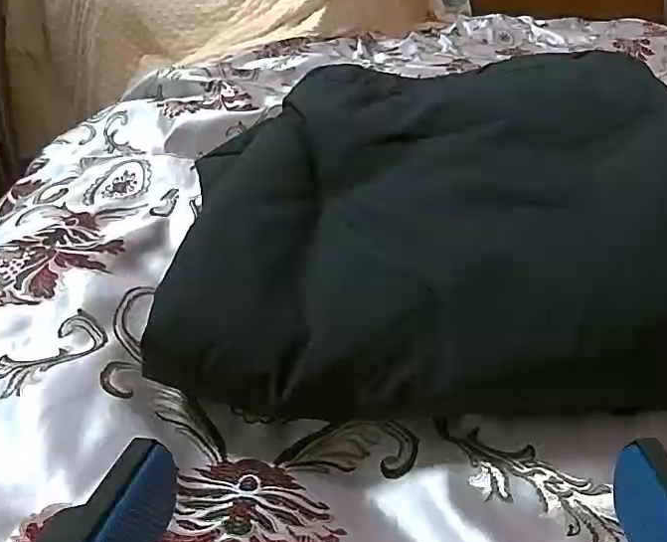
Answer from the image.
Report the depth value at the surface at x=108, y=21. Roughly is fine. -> 121 centimetres
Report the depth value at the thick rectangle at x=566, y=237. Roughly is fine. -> 24 centimetres
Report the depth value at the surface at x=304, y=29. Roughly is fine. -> 127 centimetres
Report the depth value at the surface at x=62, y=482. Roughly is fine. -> 21 centimetres
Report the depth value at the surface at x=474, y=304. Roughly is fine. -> 23 centimetres
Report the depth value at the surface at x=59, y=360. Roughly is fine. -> 27 centimetres
